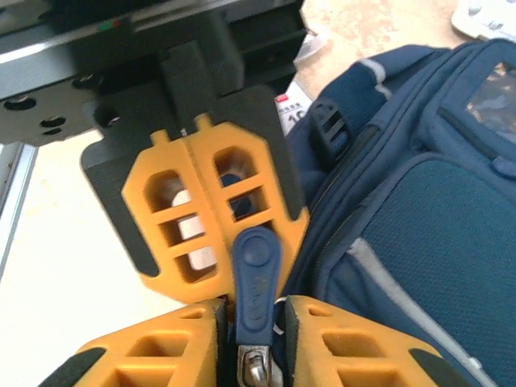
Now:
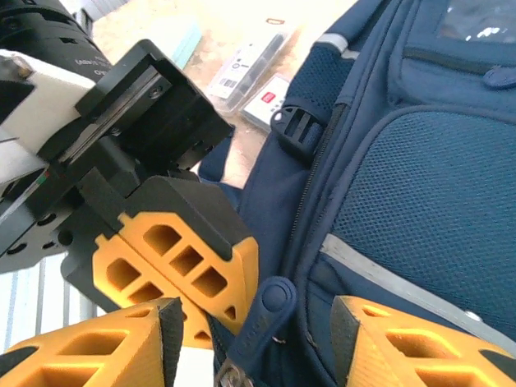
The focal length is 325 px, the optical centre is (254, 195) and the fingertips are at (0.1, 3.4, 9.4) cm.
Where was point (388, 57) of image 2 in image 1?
[422, 107]
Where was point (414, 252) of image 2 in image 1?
[430, 287]
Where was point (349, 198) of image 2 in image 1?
[381, 213]
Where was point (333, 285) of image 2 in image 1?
[356, 292]
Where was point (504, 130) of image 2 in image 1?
[512, 210]
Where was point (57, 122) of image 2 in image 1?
out of view
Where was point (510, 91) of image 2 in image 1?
[511, 182]
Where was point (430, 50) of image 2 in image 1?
[457, 118]
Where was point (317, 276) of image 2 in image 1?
[341, 275]
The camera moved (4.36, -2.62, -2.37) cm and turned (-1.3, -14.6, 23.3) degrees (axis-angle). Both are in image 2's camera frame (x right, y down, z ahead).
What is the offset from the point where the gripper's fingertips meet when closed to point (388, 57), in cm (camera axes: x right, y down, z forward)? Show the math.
Match in image 1: (422, 107)
Lens distortion: small
With the camera's turn undone = (422, 107) rotated by (1.3, 14.6, -23.3) degrees = (481, -5)
Shift in x = 481 - 388 = 93 px
Pixels from centre = 481 - 254 = 227 px
Depth = (focal length * move right - pixels from centre * move ahead) / shift = (325 * 4.36 - 227 * (-2.37)) / 93 = (1417 - (-537.99)) / 93 = 1954.99 / 93 = 21.0 cm
Right of the camera = (x - centre x) * depth / focal length = (388 - 254) * 21.0 / 325 = 8.7 cm
Down from the camera = (y - centre y) * depth / focal length = (57 - 195) * 21.0 / 325 = -8.9 cm
Offset = (right, down, depth) - fingertips = (8.7, -8.9, 21.0) - (0.1, 3.4, 9.4) = (8.6, -12.3, 11.6) cm
Would the fingertips close on that exact spot? no
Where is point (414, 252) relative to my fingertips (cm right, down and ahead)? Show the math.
Match in image 1: (430, 287)
Lens distortion: small
With the camera's turn undone = (430, 287) rotated by (1.3, 14.6, -23.3) degrees = (582, 186)
Shift in x = 582 - 414 = 168 px
Pixels from centre = 582 - 254 = 328 px
Depth = (focal length * move right - pixels from centre * move ahead) / shift = (325 * 4.36 - 328 * (-2.37)) / 168 = (1417 - (-777.36)) / 168 = 2194.36 / 168 = 13.1 cm
Right of the camera = (x - centre x) * depth / focal length = (414 - 254) * 13.1 / 325 = 6.4 cm
Down from the camera = (y - centre y) * depth / focal length = (252 - 195) * 13.1 / 325 = 2.3 cm
Offset = (right, down, depth) - fingertips = (6.4, 2.3, 13.1) - (0.1, 3.4, 9.4) = (6.3, -1.1, 3.7) cm
Would the fingertips close on that exact spot? no
